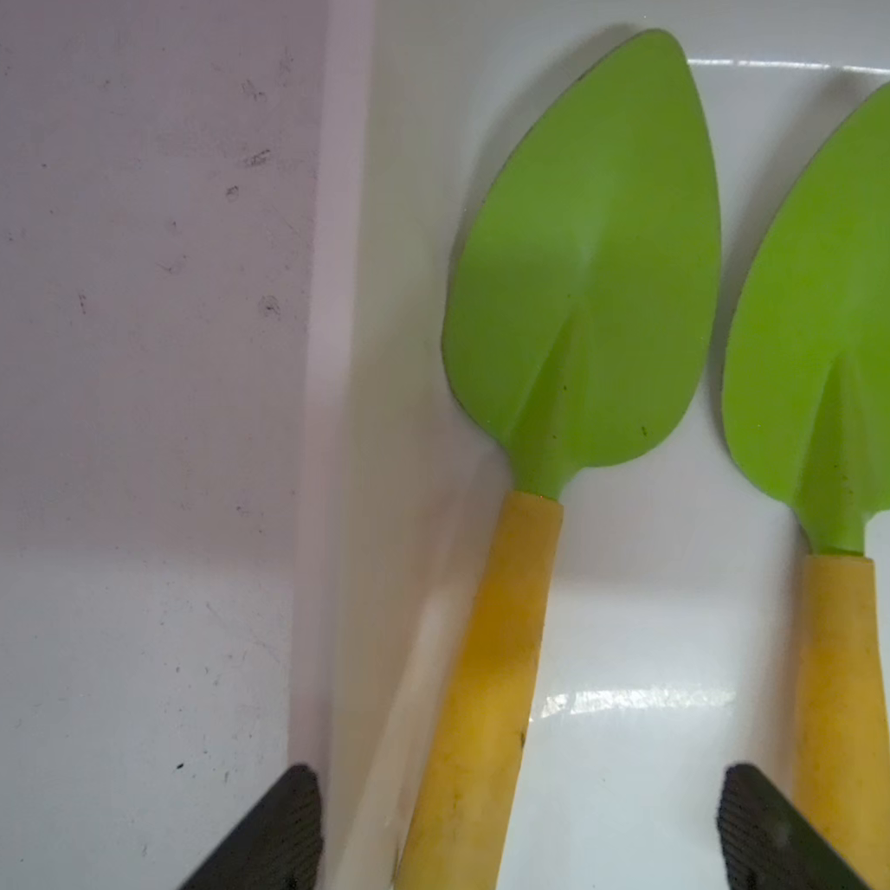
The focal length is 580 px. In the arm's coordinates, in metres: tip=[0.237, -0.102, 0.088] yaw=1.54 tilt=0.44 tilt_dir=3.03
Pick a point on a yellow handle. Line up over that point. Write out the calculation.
Yellow handle: pixel (460, 819)
Spot straight below the gripper: (510, 692)
Offset right in the picture ≈ -0.011 m
Offset up in the picture ≈ -0.026 m
Picture right, in the arm's axes = (cos(yaw), sin(yaw)) = (cos(1.54), sin(1.54)) = (0.031, 1.000)
Picture up, in the arm's axes = (-sin(yaw), cos(yaw)) = (-1.000, 0.031)
Move = offset right × picture right + offset up × picture up = -0.011 × (0.031, 1.000) + (-0.026) × (-1.000, 0.031) = (0.026, -0.012) m
Target = tip + move = (0.237, -0.102) + (0.026, -0.012) = (0.263, -0.114) m
Length of the move = √(0.026² + (-0.012)²) = 0.029 m
Lined up already (within 0.02 m)? 0.029 ≥ 0.02, so no
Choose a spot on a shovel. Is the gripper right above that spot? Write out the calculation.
Shovel: pixel (581, 303)
Spot straight below the gripper: (510, 692)
Offset right in the picture ≈ 0.020 m
Offset up in the picture ≈ 0.091 m
Picture right, in the arm's axes = (cos(yaw), sin(yaw)) = (cos(1.54), sin(1.54)) = (0.031, 1.000)
Picture up, in the arm's axes = (-sin(yaw), cos(yaw)) = (-1.000, 0.031)
Move = offset right × picture right + offset up × picture up = 0.020 × (0.031, 1.000) + 0.091 × (-1.000, 0.031) = (-0.090, 0.023) m
Target = tip + move = (0.237, -0.102) + (-0.090, 0.023) = (0.147, -0.079) m
Length of the move = √((-0.090)² + 0.023²) = 0.093 m
Lined up (within 0.02 m)? 0.093 ≥ 0.02, so no
